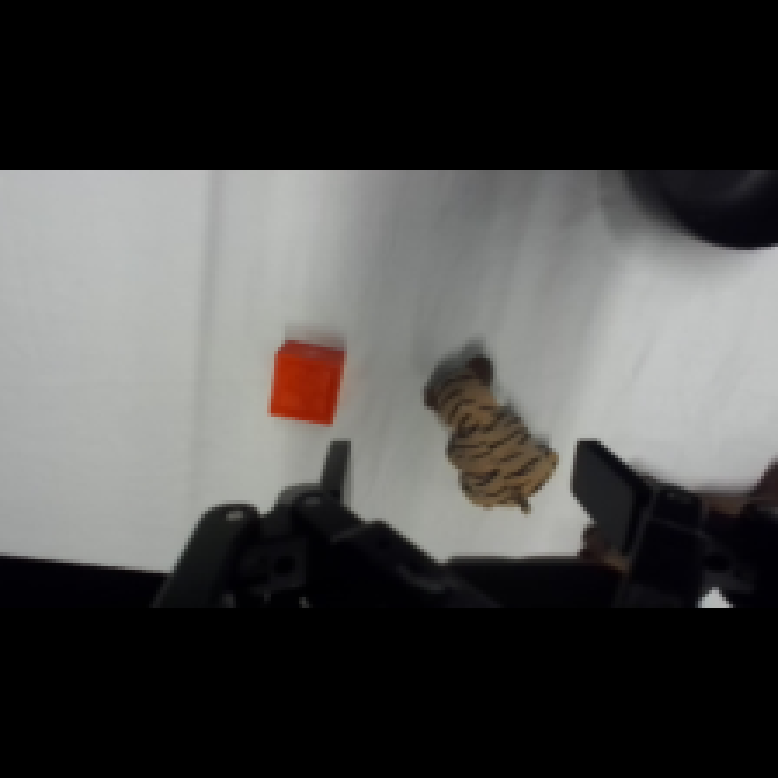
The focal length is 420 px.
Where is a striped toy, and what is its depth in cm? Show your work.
Pixel: (487, 435)
Edges: (434, 366), (528, 499)
Size in the image = sqrt((528 - 434)**2 + (499 - 366)**2) = 163 px
Actual size ~ 14.5 cm
Distance from the camera = focal length * actual size / size in the image = 420 * 14.5 / 163 = 37.4 cm
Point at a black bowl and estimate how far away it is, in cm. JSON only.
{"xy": [713, 206], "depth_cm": 35.4}
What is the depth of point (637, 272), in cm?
37.5
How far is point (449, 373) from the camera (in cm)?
40.0
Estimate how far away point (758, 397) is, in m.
0.412
